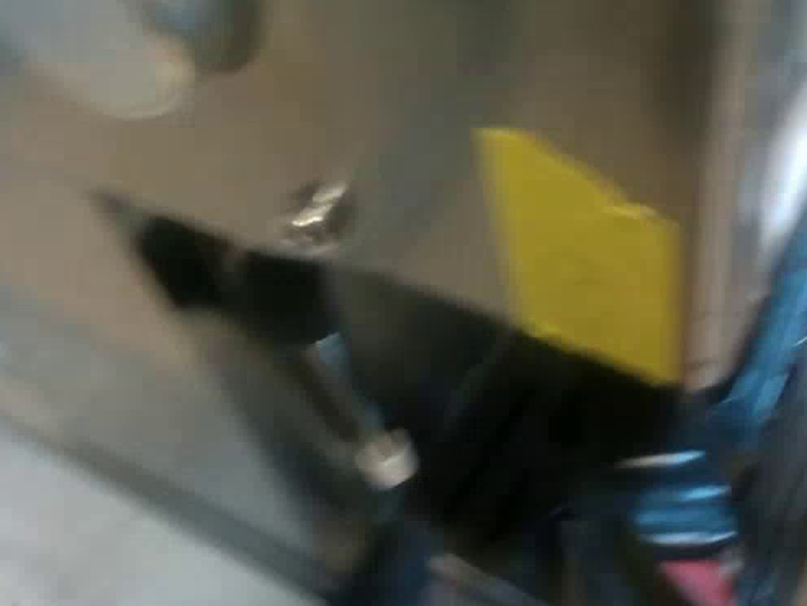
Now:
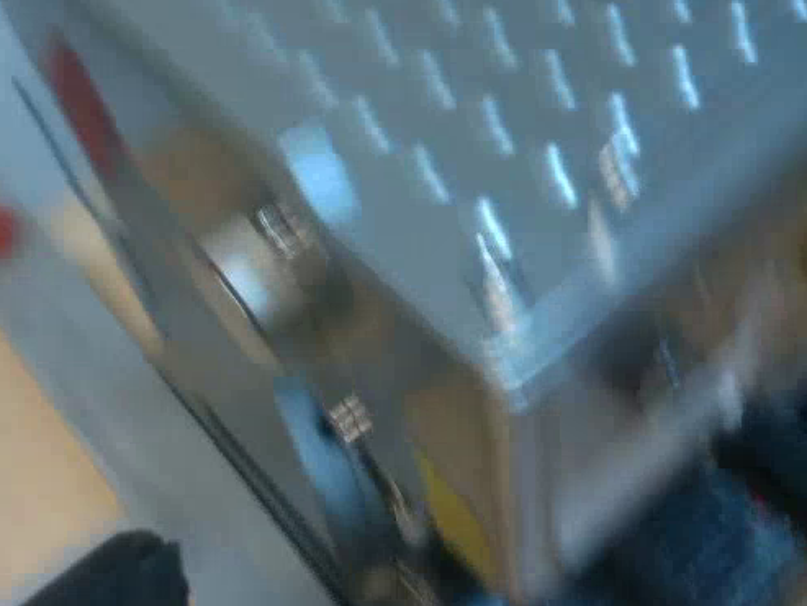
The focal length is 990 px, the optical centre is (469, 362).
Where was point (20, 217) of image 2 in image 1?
out of view
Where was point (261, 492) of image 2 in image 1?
[177, 531]
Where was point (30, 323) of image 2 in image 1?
out of view
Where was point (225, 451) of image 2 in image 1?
[111, 496]
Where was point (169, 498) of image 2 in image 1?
[49, 580]
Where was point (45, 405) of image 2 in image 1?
out of view
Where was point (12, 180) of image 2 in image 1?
out of view
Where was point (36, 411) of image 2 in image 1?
out of view
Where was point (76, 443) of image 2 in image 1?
out of view
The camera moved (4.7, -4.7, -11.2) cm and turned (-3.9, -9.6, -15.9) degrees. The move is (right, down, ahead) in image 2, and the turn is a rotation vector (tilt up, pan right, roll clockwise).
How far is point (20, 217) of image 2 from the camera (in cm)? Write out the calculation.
Same point in image 1: out of view, so can't triangulate
Depth ≈ 57.4 cm
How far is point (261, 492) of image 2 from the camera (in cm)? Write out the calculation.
Same point in image 1: (177, 531)
Lens distortion: small
With the camera's turn undone = (177, 531) rotated by (3.9, 9.6, 15.9) degrees = (326, 398)
Shift in y = 398 - 492 = -94 px
Pixels from centre = 398 - 362 = 36 px
Depth = (focal length × move down - pixels from centre × move ahead) / shift = (990 × (-4.7) - 36 × (-11.2)) / (-94) = (-4653 - (-403.2)) / (-94) = -4249.8 / (-94) = 45.2 cm
